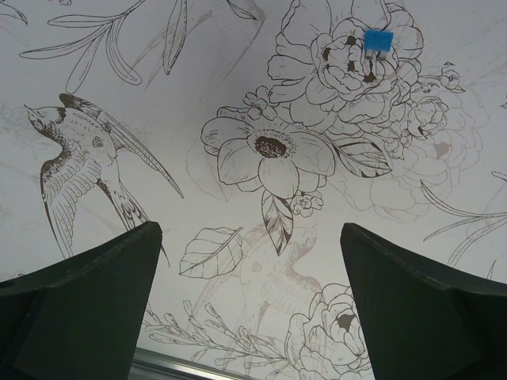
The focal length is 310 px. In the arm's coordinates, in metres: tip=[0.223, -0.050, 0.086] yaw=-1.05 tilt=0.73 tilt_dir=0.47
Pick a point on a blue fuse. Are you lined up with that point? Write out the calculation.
Blue fuse: pixel (377, 39)
Spot straight below the gripper: (240, 198)
Offset right in the picture ~ 0.096 m
Offset up in the picture ~ 0.111 m
Picture right, in the arm's axes = (cos(yaw), sin(yaw)) = (cos(-1.05), sin(-1.05)) = (0.498, -0.867)
Picture up, in the arm's axes = (-sin(yaw), cos(yaw)) = (0.867, 0.498)
Move = offset right * picture right + offset up * picture up = 0.096 * (0.498, -0.867) + 0.111 * (0.867, 0.498) = (0.144, -0.028) m
Goal = tip + move = (0.223, -0.050) + (0.144, -0.028) = (0.367, -0.078) m
Length of the move = sqrt(0.144**2 + (-0.028)**2) = 0.147 m
Lined up (within 0.02 m)? 0.147 >= 0.02, so no
